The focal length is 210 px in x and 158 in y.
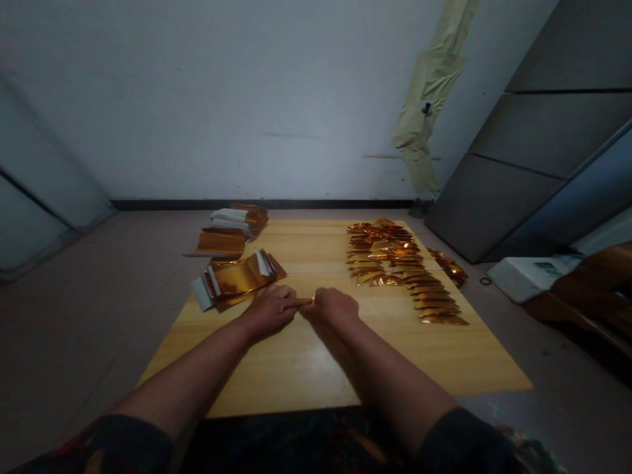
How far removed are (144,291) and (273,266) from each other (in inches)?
47.58

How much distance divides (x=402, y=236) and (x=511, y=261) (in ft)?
2.98

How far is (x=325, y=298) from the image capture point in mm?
376

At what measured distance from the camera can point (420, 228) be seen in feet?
5.07

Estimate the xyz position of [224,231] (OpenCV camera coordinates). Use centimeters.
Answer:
(-25.3, -2.0, 60.0)

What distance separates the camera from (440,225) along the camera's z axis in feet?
4.60

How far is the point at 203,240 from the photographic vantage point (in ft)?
1.98

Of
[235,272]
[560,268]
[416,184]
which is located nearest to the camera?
[235,272]

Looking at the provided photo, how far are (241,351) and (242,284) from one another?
161 mm

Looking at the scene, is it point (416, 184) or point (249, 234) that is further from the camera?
point (416, 184)

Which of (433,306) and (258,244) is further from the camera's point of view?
(258,244)

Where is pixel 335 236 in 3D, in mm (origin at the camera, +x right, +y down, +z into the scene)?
(61, -4, 643)

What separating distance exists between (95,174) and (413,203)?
2472mm

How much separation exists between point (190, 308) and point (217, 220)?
0.955 ft

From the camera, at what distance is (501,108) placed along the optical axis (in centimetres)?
93.3

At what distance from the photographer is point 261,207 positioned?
650 mm

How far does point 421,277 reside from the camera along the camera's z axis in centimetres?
50.0

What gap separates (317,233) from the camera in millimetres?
659

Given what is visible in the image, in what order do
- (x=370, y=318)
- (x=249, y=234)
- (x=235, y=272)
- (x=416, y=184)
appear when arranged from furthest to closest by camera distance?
1. (x=416, y=184)
2. (x=249, y=234)
3. (x=235, y=272)
4. (x=370, y=318)

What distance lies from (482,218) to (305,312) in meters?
1.25

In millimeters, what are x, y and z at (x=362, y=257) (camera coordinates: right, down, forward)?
(124, 72, 547)

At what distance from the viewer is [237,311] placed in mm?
431

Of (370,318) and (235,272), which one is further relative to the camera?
(235,272)
